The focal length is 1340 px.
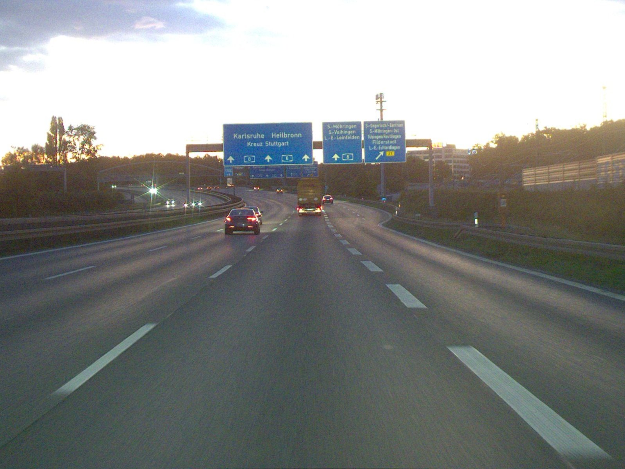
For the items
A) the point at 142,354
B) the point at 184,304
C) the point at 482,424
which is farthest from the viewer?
the point at 184,304

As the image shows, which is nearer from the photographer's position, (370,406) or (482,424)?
(482,424)

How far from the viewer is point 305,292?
23548 mm

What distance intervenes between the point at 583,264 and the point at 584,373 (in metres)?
19.7

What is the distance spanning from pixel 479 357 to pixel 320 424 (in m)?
4.52

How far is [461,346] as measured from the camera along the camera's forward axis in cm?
1466

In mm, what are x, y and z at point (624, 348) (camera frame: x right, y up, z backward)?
(3360, -1218, -14378)

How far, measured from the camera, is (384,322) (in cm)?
1754

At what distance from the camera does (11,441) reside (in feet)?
28.2

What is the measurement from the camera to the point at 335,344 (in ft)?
48.5

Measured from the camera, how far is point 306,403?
10292 mm

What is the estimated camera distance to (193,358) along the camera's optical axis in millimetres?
13291

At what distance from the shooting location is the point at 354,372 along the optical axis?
1220cm

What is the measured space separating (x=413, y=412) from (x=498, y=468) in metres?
2.09

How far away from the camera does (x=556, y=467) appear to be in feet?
25.6

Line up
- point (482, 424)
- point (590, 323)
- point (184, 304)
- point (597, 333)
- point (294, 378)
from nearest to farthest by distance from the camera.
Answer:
point (482, 424) < point (294, 378) < point (597, 333) < point (590, 323) < point (184, 304)

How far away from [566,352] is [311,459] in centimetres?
653

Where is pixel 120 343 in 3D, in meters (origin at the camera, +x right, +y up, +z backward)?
(-2.11, -1.19, -14.72)

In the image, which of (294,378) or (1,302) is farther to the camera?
(1,302)

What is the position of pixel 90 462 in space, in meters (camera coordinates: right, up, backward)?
(-1.31, -1.34, -7.91)

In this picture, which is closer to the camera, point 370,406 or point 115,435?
point 115,435

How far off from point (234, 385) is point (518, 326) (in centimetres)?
640

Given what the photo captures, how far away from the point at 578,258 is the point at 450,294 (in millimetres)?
10619
